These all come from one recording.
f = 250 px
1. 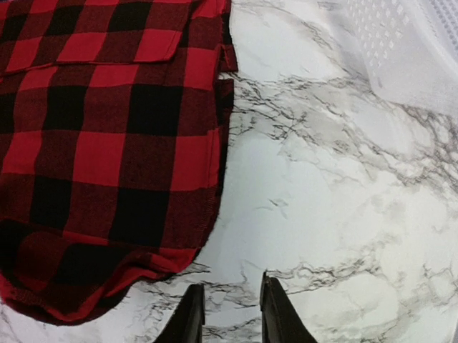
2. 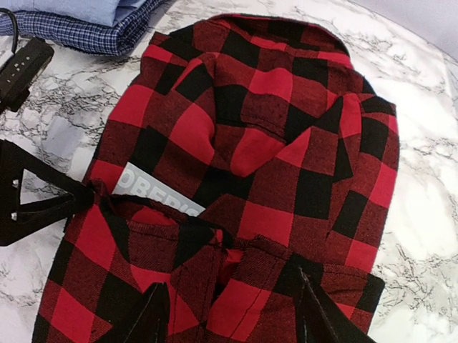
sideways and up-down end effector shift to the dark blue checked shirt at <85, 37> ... 14.3 centimeters left / 12.2 centimeters up.
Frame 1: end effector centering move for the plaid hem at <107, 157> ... 8.4 centimeters left / 2.3 centimeters up.
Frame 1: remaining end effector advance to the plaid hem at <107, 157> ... 9.2 centimeters.
